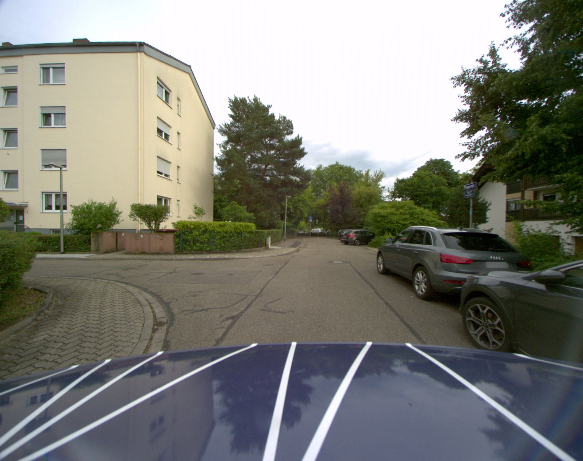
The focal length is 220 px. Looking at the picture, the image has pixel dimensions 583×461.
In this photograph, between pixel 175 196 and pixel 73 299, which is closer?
pixel 73 299

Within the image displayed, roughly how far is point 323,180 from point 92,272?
48.5 m

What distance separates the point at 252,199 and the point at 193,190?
18.9ft

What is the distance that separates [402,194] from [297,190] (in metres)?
19.5

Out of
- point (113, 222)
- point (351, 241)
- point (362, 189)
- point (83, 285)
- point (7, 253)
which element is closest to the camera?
point (7, 253)

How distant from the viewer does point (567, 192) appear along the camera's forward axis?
5.07 metres

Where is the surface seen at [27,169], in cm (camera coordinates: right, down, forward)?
(-1725, -399, 1485)

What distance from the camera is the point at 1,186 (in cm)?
1511

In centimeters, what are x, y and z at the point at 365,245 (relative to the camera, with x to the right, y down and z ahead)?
(725, 146, 2163)

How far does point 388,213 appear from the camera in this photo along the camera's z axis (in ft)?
62.5

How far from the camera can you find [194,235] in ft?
38.5

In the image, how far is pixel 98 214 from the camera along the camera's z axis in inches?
474

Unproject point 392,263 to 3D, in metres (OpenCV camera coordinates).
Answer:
(2.89, 0.93, 6.26)

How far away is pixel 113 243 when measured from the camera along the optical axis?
40.3ft

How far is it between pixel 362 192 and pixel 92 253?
33.5 metres

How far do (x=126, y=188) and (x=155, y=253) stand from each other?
6.18m

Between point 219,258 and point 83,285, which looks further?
point 219,258

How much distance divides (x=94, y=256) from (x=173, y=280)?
785cm

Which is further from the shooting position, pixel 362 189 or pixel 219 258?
pixel 362 189

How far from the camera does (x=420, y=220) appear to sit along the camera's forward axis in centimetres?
1828

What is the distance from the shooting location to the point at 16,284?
2.99m

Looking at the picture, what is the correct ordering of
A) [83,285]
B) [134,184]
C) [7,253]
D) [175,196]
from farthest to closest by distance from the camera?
[175,196] → [134,184] → [83,285] → [7,253]

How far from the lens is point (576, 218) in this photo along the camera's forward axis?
4367 mm
